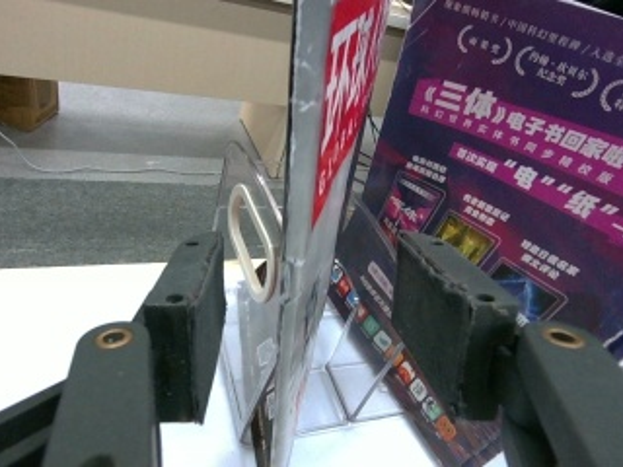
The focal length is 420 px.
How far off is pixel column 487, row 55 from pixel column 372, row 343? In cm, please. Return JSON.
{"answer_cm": 21.9}
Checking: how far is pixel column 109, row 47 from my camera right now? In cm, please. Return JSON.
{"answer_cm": 124.9}
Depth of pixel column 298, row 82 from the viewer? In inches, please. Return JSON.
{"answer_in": 2.8}
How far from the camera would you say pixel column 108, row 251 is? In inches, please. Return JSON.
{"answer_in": 48.0}
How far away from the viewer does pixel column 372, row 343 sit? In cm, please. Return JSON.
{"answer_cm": 34.4}
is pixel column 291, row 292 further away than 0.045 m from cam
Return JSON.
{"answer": true}
